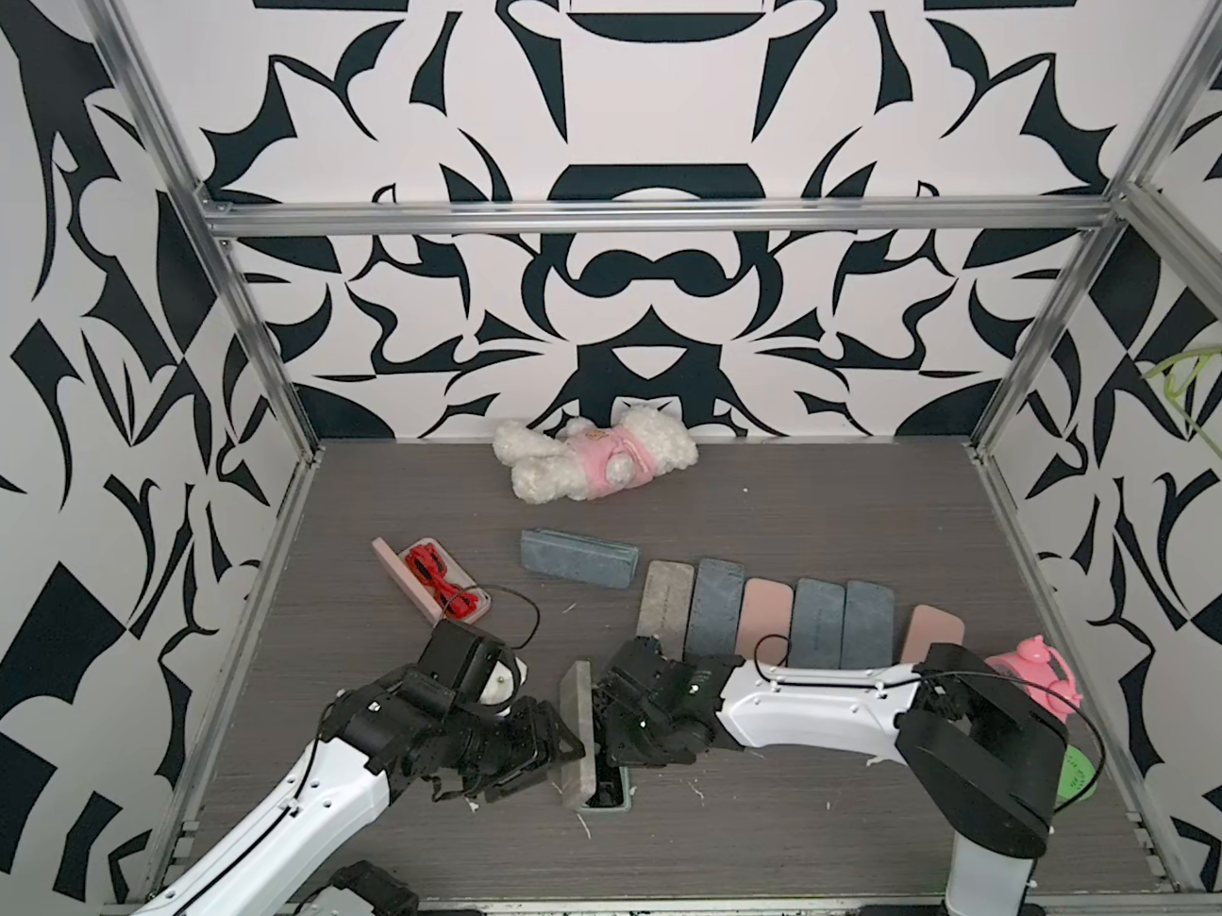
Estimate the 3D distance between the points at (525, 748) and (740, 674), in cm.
21.3
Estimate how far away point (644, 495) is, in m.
1.138
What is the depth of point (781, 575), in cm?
102.3
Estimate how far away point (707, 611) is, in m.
0.981
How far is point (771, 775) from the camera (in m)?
0.871
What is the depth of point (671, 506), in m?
1.155
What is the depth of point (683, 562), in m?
1.033
